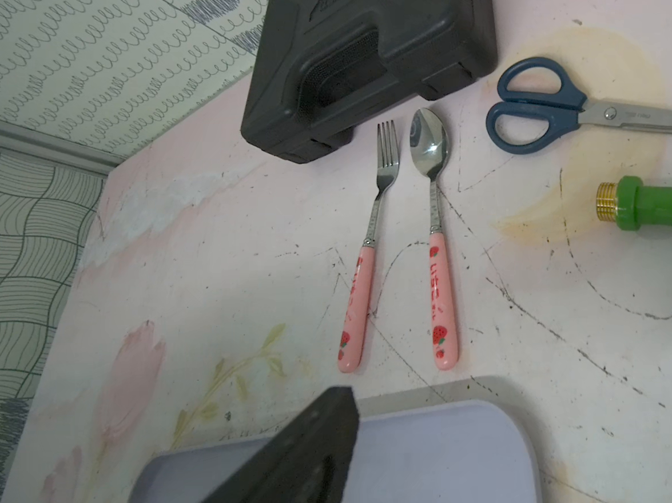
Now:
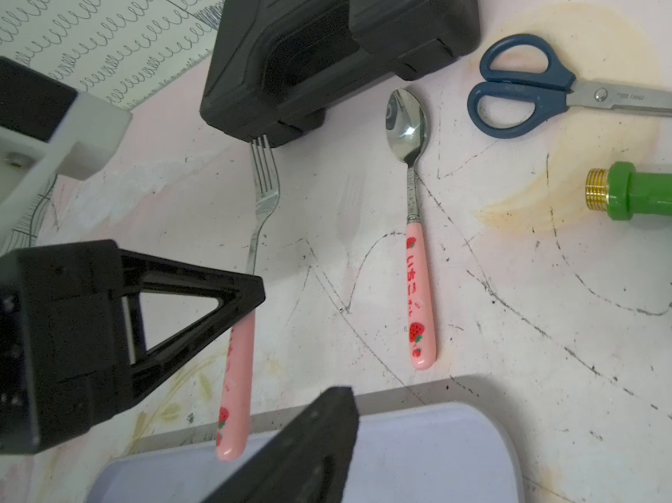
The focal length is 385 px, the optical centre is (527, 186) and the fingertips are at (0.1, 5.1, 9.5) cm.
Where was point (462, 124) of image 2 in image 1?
[481, 141]
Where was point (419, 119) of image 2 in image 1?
[441, 136]
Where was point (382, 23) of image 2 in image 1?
[408, 50]
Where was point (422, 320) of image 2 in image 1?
[445, 323]
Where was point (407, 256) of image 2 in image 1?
[430, 264]
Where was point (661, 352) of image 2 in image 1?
[668, 354]
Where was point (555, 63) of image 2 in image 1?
[567, 83]
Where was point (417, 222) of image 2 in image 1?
[439, 233]
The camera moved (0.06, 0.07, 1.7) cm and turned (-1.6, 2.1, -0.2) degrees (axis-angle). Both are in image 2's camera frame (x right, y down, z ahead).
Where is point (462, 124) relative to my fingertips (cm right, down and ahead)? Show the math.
Same point in image 1: (481, 141)
Lens distortion: small
Without the rotation = (481, 141) rotated by (1.6, -2.1, 0.2) degrees = (467, 130)
Shift in y = 130 − 124 = 6 px, too small to triangulate
Depth ≈ 26.7 cm
Right of the camera ≈ -4.5 cm
Down from the camera ≈ -4.0 cm
From the fingertips = (right, down, depth) − fingertips = (-4.5, -4.0, 26.7) − (0.1, 5.1, 9.5) = (-4.6, -9.1, 17.2) cm
Between the fingers? no
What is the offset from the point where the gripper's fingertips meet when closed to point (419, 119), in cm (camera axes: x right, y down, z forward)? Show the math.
Same point in image 1: (441, 136)
Lens distortion: small
Without the rotation = (441, 136) rotated by (1.6, -2.1, 0.2) degrees = (426, 124)
Shift in x = 426 − 419 = 7 px, too small to triangulate
Depth ≈ 27.1 cm
Right of the camera ≈ -7.6 cm
Down from the camera ≈ -4.5 cm
From the fingertips = (right, down, depth) − fingertips = (-7.6, -4.5, 27.1) − (0.1, 5.1, 9.5) = (-7.7, -9.6, 17.6) cm
Between the fingers? no
